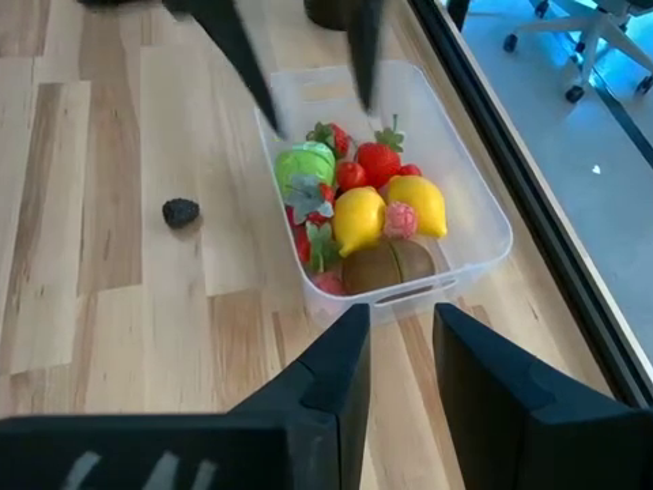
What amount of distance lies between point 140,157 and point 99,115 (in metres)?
0.07

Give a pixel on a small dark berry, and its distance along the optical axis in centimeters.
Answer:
(178, 211), 34.6 centimeters

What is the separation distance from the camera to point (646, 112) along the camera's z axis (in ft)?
5.73

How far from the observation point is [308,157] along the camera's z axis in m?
0.35

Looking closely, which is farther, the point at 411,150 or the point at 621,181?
the point at 621,181

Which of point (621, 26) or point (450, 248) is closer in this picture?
point (450, 248)

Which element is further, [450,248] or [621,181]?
[621,181]

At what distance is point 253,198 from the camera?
37.6 centimetres

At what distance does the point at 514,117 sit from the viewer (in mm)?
1683

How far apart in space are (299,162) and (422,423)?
0.686 feet

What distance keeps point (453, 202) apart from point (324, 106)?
0.15m

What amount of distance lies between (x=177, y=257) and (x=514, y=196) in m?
0.29

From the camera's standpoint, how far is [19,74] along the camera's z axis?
43.5 cm

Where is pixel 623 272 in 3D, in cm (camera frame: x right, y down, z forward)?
(95.7, 9.0, 133.8)

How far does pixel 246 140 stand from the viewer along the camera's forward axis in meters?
0.41

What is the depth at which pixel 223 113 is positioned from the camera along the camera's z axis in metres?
0.42

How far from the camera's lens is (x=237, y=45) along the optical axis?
0.20m

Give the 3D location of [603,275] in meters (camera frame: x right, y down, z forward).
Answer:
(0.880, 0.097, 1.328)

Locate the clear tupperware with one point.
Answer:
(385, 204)
